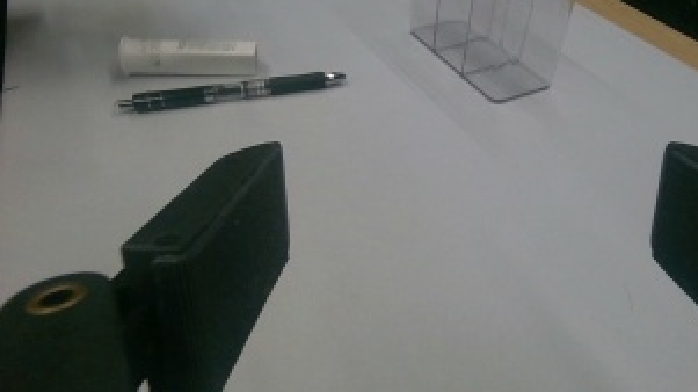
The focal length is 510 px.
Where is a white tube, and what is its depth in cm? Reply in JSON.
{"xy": [170, 56], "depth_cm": 35.0}
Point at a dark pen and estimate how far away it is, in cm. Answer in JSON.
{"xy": [151, 100], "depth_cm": 32.5}
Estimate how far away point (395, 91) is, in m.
0.374
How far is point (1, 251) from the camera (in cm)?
23.6
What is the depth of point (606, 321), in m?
0.237
